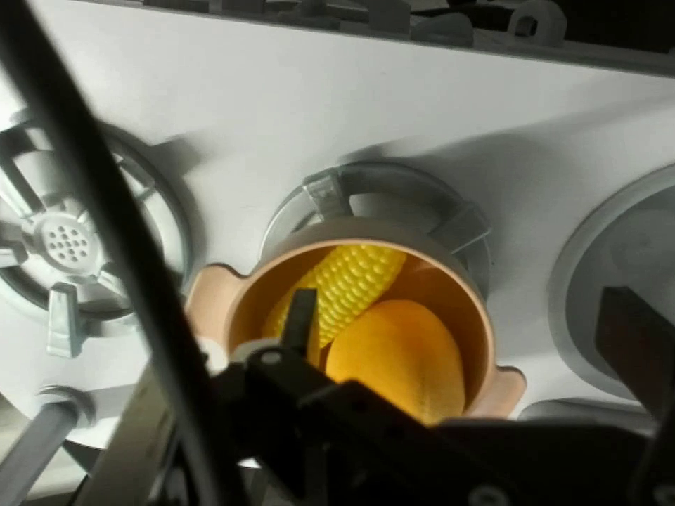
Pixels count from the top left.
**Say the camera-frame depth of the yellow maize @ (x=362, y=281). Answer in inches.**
9.0 in

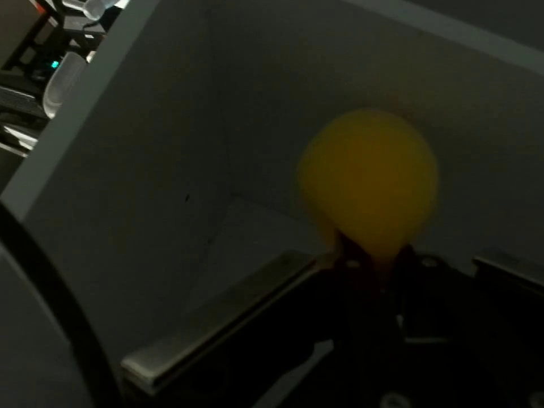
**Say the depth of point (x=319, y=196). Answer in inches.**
5.9 in

